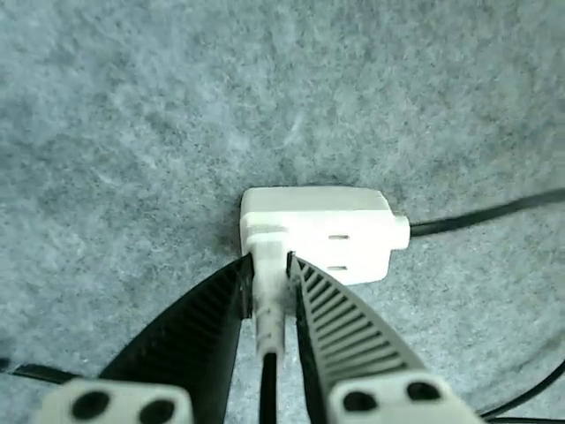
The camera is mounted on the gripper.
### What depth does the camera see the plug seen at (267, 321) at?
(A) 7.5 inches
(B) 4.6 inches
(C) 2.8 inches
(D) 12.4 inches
(B) 4.6 inches

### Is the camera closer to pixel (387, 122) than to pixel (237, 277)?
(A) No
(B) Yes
(A) No

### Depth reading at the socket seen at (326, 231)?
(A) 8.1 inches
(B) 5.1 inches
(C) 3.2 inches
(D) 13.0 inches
(B) 5.1 inches

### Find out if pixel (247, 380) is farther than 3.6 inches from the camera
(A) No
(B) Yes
(B) Yes

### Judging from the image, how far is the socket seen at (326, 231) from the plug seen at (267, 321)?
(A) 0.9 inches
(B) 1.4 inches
(B) 1.4 inches

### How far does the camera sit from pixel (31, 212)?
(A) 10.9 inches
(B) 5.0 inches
(B) 5.0 inches

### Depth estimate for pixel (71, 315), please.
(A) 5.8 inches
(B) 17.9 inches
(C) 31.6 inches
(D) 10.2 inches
(A) 5.8 inches

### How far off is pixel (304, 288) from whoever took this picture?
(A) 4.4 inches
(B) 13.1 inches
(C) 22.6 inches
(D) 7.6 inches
(A) 4.4 inches

